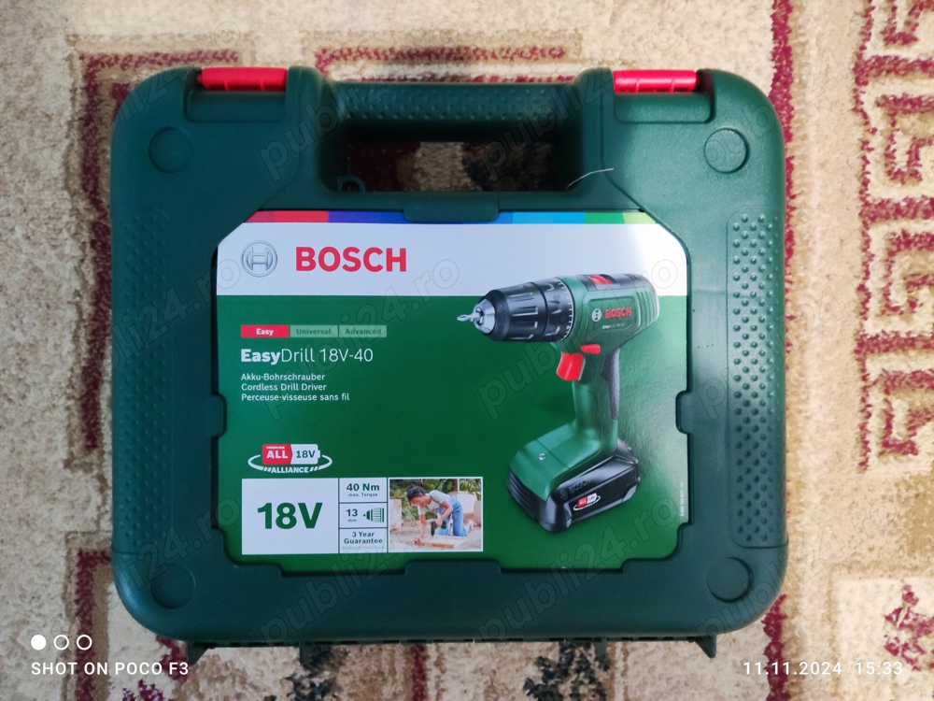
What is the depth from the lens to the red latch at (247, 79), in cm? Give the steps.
Edges: (197, 78), (286, 79)
Actual span across the line of sight ≈ 4.9 cm
Apparent span = sqrt((286 - 197)^2 + (79 - 78)^2) = 89 px
Focal length ≈ 700 px
Depth = focal length * actual span / apparent span = 700 * 4.9 / 89 = 38.5 cm
